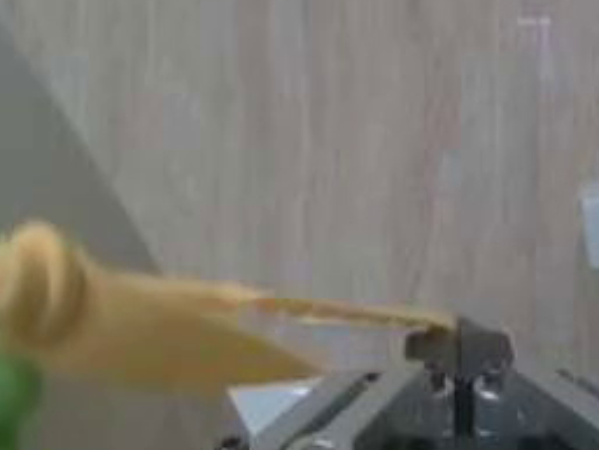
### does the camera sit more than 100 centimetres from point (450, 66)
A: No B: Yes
A

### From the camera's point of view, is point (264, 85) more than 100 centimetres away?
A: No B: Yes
A

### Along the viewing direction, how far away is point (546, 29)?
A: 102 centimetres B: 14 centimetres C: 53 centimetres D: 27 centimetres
C

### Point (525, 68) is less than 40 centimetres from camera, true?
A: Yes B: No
B

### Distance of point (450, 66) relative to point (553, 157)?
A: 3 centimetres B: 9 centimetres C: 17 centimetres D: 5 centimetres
B

